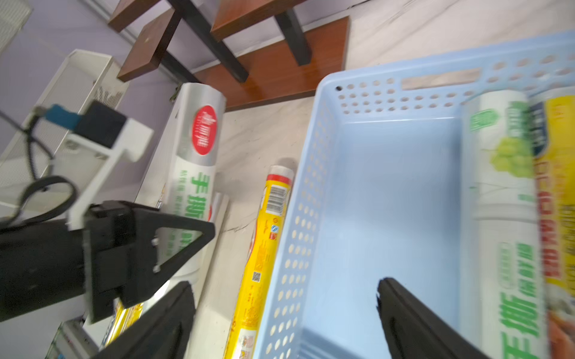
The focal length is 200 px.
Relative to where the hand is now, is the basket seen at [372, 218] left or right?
right
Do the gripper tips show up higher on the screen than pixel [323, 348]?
yes
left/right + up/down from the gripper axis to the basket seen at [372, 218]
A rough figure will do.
109 millimeters to the right and 70 millimeters down
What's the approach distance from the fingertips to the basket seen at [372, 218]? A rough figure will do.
about 142 millimeters
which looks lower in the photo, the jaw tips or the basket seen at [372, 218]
the jaw tips
